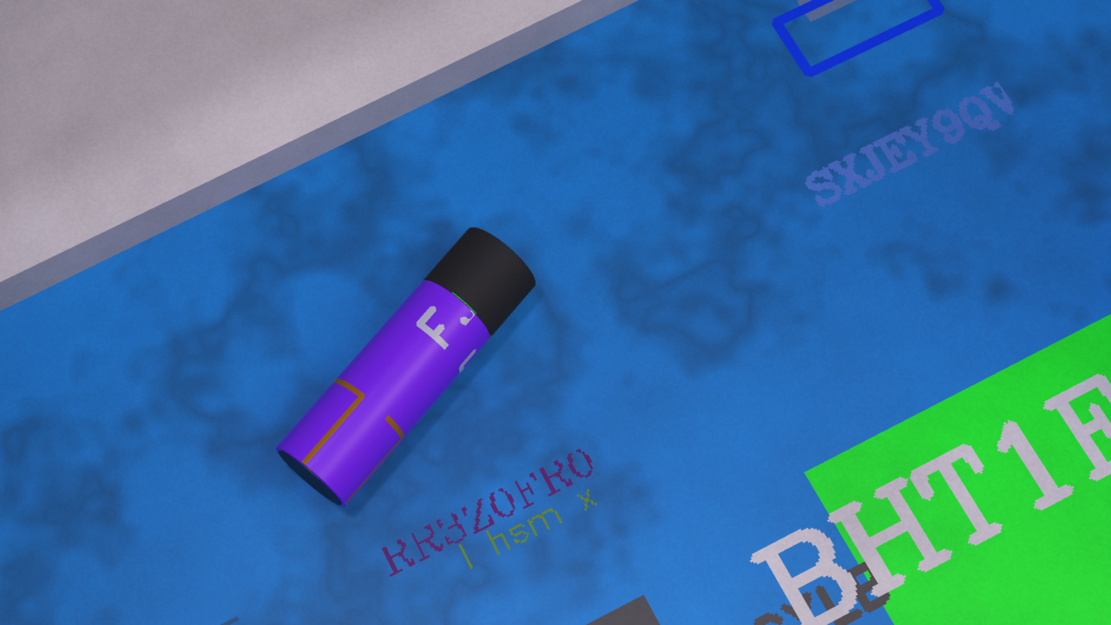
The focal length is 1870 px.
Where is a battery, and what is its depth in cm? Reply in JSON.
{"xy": [406, 365], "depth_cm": 42.7}
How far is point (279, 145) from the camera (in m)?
0.46
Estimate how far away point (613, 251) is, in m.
0.46
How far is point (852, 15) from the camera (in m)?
0.48
